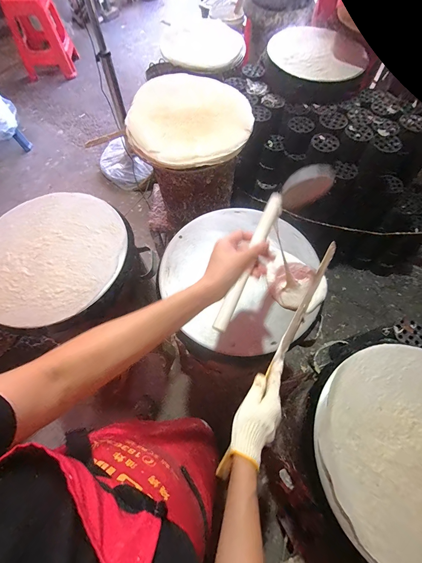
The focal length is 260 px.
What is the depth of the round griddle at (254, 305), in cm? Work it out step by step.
Endpoints: (157, 284), (327, 284)
True size: about 39.6 cm
Apparent size = 327 - 157 = 170 px
Depth = focal length * true size / apparent size = 260 * 39.6 / 170 = 60.6 cm
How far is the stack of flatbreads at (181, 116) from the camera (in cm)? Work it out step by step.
Endpoints: (125, 120), (254, 120)
True size: about 39.4 cm
Apparent size = 254 - 125 = 129 px
Depth = focal length * true size / apparent size = 260 * 39.4 / 129 = 79.4 cm
